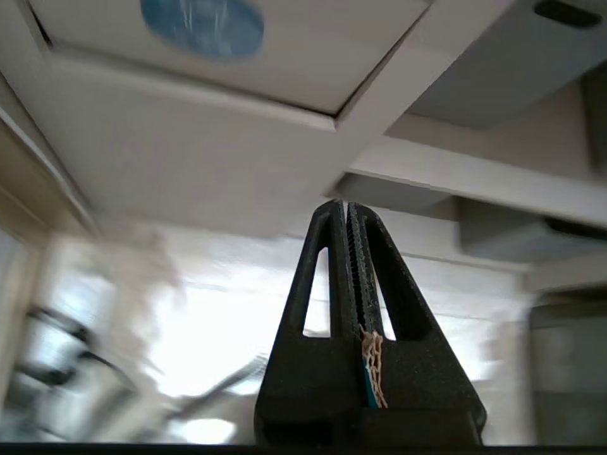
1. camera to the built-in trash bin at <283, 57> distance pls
386 mm
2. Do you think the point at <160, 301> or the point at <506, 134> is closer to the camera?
the point at <506, 134>
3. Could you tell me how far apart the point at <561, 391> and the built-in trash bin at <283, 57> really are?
1064 mm
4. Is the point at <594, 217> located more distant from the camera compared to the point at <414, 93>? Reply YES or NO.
YES
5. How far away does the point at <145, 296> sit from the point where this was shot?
910 mm
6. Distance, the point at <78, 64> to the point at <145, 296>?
599 mm
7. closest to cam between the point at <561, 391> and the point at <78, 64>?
the point at <78, 64>
